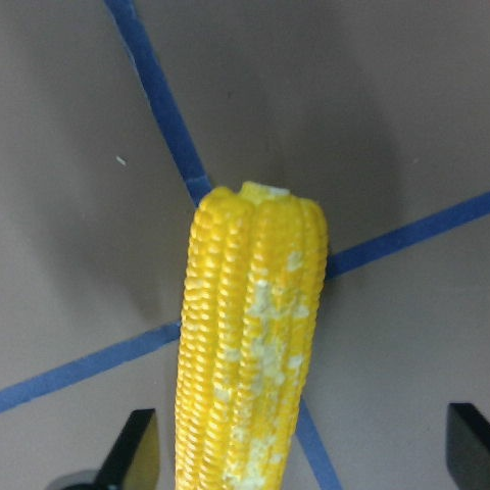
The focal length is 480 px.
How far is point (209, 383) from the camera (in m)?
0.187
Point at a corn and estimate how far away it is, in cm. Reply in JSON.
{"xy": [257, 240], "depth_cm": 17.0}
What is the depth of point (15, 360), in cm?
21.6
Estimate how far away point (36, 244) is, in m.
0.205
